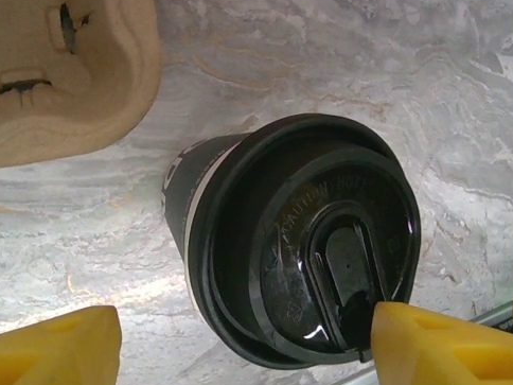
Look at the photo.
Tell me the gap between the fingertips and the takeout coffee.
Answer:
1.6 inches.
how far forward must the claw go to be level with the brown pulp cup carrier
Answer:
4.6 inches.
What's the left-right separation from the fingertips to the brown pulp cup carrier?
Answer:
Left: 4.0 inches.
